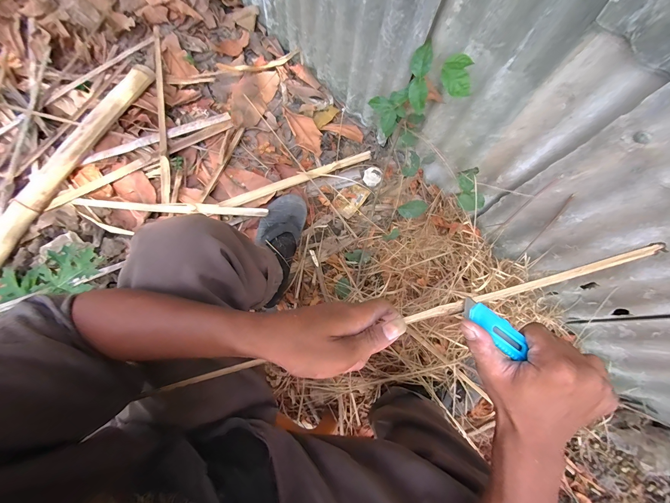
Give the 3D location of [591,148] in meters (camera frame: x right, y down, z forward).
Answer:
(0.431, -0.173, 0.474)

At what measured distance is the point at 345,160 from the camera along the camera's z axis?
2.784ft

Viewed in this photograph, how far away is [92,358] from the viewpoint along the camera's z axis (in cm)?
26.3

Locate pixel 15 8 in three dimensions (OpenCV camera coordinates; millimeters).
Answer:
(-1088, -825, 957)

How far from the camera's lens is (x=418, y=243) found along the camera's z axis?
781 mm

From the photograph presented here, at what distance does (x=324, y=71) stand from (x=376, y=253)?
593mm

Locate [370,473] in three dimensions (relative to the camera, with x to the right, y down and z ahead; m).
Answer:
(0.049, 0.312, 0.397)

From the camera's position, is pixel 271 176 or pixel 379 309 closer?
pixel 379 309

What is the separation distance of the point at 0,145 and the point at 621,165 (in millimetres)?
1498

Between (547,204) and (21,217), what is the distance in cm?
126.1

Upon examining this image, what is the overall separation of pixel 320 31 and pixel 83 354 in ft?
2.97

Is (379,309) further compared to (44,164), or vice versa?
(44,164)

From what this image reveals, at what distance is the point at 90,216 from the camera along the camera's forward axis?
807 millimetres

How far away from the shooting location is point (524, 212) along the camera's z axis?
0.66m

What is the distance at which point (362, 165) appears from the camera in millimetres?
850

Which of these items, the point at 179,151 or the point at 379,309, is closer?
the point at 379,309

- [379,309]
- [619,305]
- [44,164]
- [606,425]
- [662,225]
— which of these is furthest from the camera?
[44,164]

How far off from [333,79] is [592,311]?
91.7 cm

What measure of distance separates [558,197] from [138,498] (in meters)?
0.82

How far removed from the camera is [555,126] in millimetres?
511

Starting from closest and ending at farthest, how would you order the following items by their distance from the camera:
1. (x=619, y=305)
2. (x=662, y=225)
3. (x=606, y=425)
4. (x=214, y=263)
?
(x=214, y=263) < (x=662, y=225) < (x=619, y=305) < (x=606, y=425)

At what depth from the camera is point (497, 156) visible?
64.2 centimetres

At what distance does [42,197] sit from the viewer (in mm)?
760
